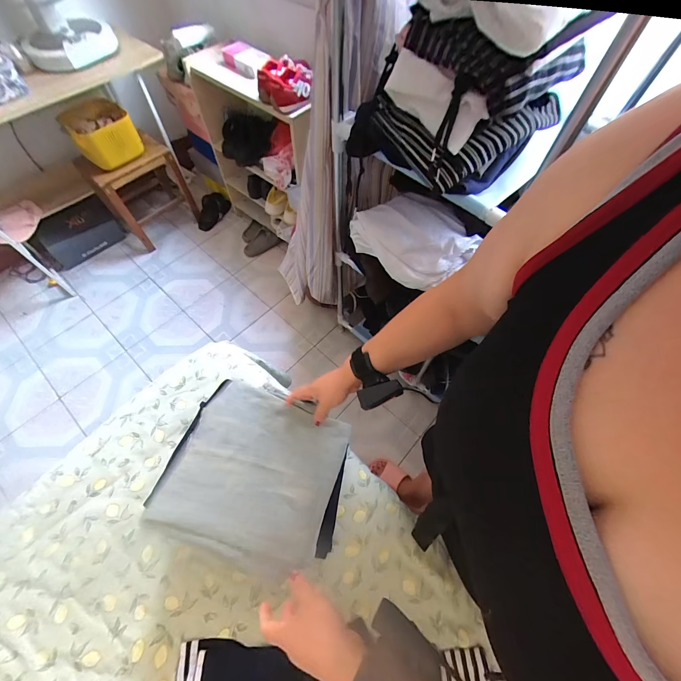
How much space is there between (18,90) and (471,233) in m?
1.557

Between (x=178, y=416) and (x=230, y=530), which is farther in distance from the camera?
(x=178, y=416)

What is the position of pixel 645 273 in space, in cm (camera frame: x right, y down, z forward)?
(15.2, -3.3, 15.3)

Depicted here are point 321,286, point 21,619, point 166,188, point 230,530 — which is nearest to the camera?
point 230,530

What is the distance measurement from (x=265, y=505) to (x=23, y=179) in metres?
1.784

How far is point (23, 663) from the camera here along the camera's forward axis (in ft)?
1.670

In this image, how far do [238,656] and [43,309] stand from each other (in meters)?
1.665

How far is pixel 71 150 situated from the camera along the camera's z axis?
4.332ft

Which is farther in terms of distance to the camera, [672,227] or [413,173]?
[413,173]

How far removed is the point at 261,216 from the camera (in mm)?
1568

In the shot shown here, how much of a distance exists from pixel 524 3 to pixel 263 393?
66.4 centimetres

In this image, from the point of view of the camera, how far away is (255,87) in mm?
1023

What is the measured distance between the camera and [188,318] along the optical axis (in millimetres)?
1444

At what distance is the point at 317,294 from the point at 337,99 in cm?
60.0

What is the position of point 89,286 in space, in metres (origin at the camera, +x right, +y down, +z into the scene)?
(-1.226, -0.262, 1.495)

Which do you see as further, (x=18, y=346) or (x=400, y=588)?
(x=18, y=346)

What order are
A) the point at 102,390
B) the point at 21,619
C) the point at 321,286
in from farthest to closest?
the point at 102,390
the point at 321,286
the point at 21,619

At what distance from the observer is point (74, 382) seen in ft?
4.211

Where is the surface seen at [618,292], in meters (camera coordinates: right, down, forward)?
(0.146, -0.025, 0.161)

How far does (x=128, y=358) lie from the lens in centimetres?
133.4

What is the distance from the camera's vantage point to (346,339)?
146.5cm

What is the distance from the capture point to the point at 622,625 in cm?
13.1

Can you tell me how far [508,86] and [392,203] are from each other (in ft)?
1.355
